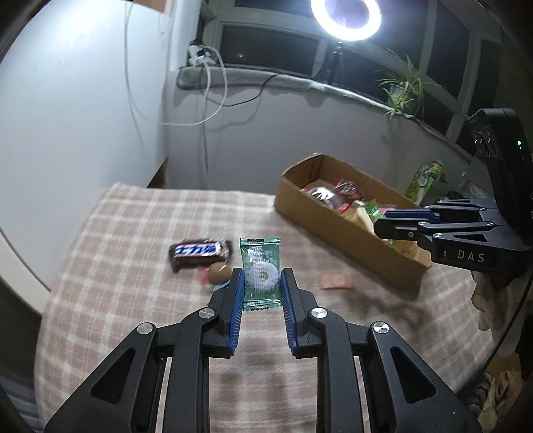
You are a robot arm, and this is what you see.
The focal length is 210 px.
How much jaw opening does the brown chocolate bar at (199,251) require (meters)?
0.032 m
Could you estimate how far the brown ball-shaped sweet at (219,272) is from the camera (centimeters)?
21.7 cm
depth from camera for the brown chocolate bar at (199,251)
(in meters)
0.228 m
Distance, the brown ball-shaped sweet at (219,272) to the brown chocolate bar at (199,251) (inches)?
1.4 in
